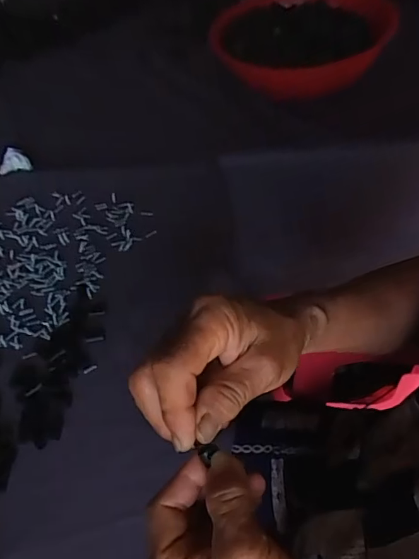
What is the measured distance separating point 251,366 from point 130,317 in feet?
0.874

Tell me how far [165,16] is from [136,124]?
25.4 centimetres

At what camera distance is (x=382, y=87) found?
2.755 ft

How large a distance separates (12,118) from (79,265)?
480 millimetres

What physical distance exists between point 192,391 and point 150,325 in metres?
0.264

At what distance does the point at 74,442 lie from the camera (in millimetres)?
413

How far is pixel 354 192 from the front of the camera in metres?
0.667

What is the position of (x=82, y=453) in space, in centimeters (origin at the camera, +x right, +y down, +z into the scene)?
(-10.7, 14.9, 40.5)

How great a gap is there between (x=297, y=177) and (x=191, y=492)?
19.66 inches

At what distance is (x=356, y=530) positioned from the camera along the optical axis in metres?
0.316

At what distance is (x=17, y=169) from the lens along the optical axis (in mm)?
704

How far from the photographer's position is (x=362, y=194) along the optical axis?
2.194ft

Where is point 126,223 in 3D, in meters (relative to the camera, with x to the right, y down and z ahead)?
(-0.095, -0.061, 0.601)

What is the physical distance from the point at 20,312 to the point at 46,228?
0.132m

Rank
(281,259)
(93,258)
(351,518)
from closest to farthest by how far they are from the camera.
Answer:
(351,518), (93,258), (281,259)

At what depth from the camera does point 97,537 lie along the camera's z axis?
0.355m

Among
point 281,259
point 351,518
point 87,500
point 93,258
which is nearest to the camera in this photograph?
point 351,518

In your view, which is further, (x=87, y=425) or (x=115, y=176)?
(x=115, y=176)

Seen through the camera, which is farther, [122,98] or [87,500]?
[122,98]

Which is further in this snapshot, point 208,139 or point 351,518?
point 208,139

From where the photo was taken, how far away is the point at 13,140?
0.951 meters

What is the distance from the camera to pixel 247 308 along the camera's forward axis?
26.3 cm

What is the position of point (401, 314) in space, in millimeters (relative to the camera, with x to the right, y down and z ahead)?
(147, 28, 363)
